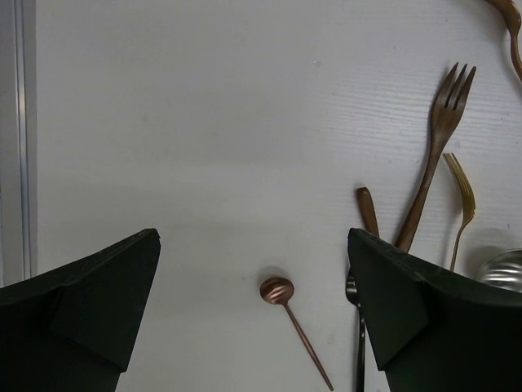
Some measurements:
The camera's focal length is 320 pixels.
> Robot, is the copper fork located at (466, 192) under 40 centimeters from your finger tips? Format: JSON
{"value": true}
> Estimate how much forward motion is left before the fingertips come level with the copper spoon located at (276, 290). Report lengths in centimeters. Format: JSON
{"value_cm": 3.0}
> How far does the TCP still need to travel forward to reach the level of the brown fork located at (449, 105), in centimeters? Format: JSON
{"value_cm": 13.6}
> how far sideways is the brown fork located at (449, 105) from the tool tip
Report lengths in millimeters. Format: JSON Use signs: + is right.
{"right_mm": 155}
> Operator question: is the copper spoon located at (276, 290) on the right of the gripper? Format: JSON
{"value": true}
